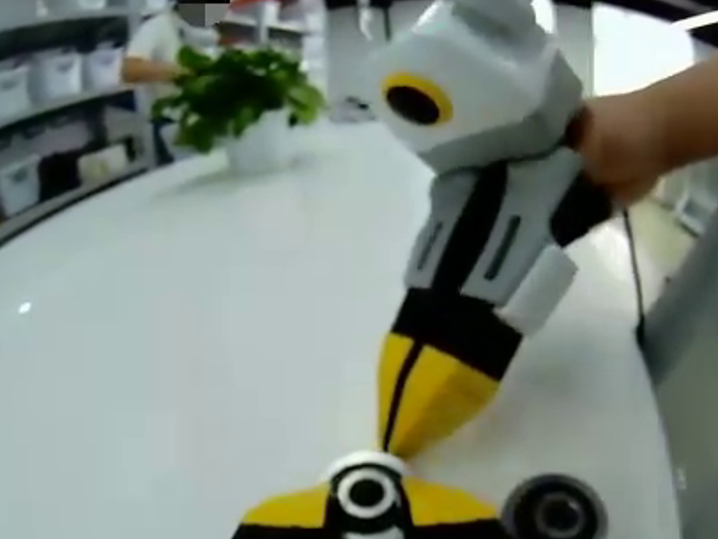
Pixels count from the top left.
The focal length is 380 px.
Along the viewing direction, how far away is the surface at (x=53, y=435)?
15.4 centimetres.
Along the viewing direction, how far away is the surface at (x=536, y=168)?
12.5 centimetres.
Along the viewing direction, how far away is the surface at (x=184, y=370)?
20.8 centimetres.
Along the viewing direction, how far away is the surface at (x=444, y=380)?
11.8 centimetres.
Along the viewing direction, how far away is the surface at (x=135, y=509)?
12.0 centimetres.
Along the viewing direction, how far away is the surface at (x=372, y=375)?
19.6 centimetres.
